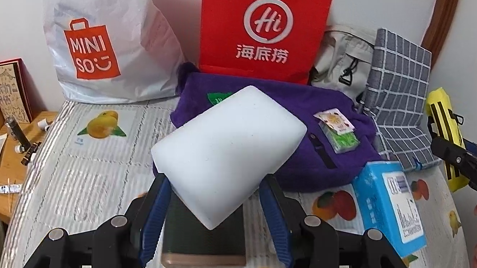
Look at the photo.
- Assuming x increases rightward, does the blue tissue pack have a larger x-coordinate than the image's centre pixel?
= yes
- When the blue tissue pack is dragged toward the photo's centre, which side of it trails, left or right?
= right
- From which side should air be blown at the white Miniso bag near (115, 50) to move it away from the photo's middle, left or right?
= right
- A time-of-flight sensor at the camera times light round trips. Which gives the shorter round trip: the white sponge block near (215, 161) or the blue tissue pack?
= the white sponge block
